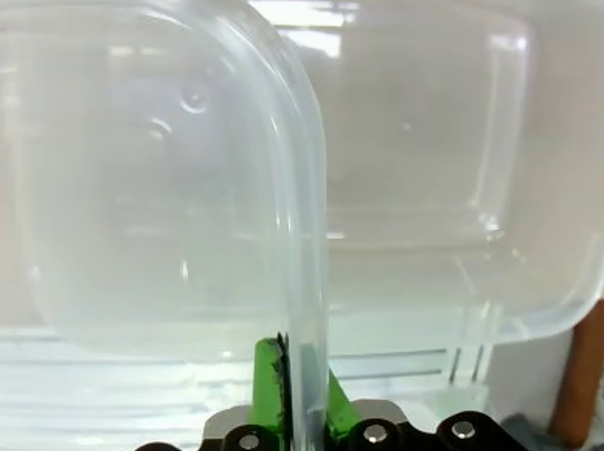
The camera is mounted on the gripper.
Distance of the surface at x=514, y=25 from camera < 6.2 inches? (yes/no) No.
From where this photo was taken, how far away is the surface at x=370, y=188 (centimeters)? 38.0 centimeters.
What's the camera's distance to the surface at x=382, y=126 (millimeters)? 365 millimeters.
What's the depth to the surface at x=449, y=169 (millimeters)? 383 millimeters.
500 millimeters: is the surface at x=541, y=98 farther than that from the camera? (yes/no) No.
